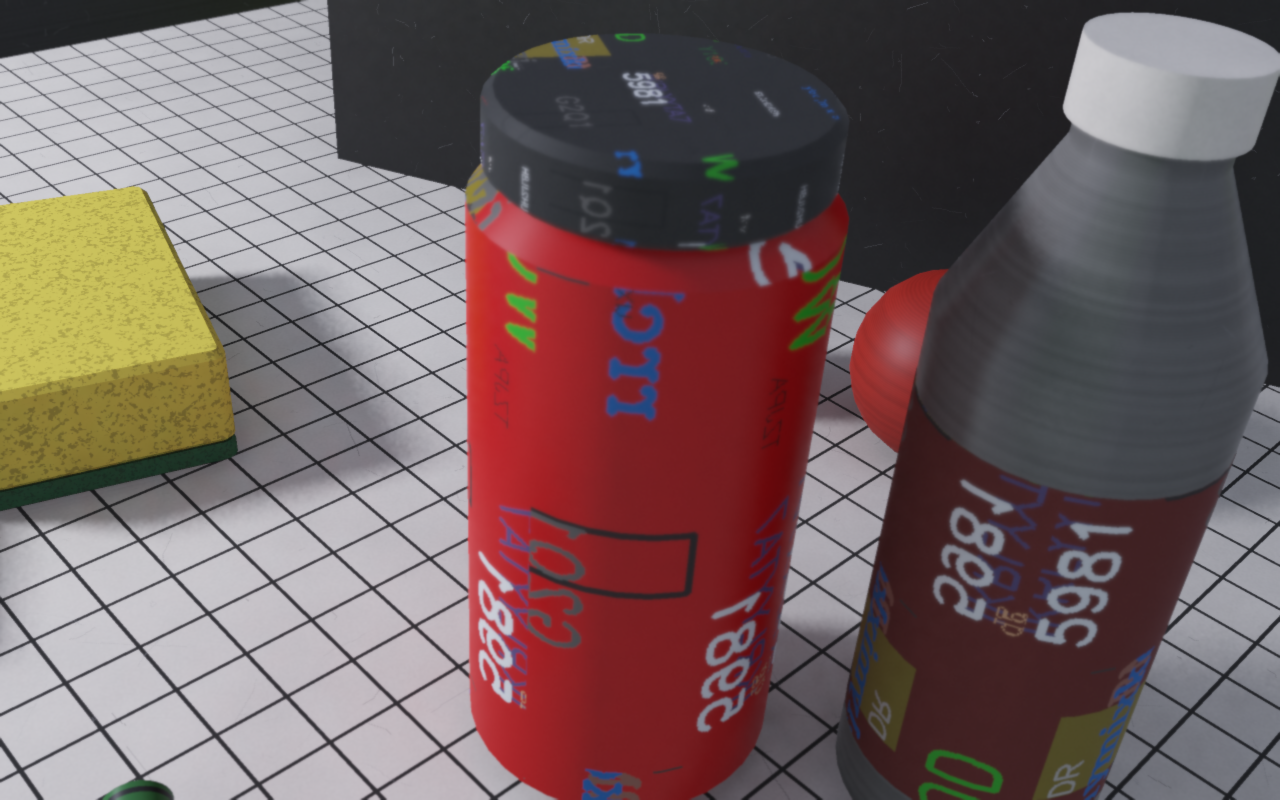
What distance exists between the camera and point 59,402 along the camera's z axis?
34.1 centimetres

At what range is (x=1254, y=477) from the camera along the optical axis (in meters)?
0.402

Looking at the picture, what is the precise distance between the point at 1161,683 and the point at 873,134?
0.700 ft

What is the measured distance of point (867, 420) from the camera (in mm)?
386

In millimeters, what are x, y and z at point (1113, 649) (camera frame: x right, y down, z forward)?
(87, 46, 241)

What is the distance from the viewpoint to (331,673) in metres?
0.311

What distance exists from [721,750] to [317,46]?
0.489m

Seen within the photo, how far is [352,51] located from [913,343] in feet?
0.896

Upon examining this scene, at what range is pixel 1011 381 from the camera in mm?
217

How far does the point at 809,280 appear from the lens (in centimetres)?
21.7

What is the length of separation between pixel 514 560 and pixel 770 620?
56 mm

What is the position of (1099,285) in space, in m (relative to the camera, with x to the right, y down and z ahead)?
(0.073, -0.018, 0.209)

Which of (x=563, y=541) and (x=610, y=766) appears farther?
(x=610, y=766)

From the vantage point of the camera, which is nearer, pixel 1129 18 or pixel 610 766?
pixel 1129 18

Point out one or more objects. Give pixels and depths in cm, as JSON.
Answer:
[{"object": "jar", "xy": [641, 400], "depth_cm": 21.8}]

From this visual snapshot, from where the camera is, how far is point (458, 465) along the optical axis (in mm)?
380

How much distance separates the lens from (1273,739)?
0.313 metres

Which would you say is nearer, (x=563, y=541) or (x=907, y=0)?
(x=563, y=541)
